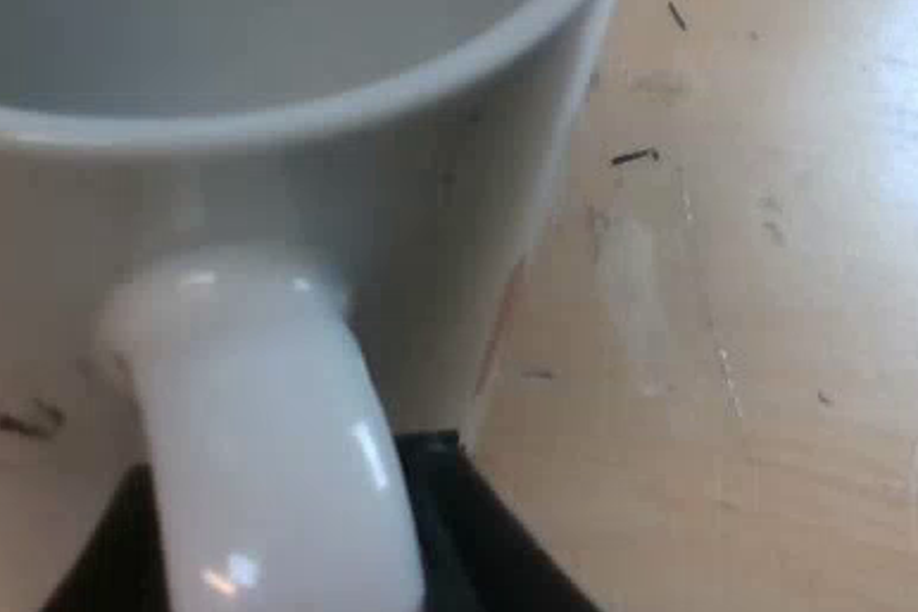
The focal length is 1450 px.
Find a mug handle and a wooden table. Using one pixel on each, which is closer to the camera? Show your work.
Mug handle: at (284, 589), depth: about 8.7 cm
Wooden table: at (771, 232), depth: about 27.3 cm
Depths: 8.7 < 27.3
Answer: mug handle
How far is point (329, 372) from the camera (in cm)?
9.8
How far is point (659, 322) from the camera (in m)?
0.260
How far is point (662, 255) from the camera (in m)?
0.267
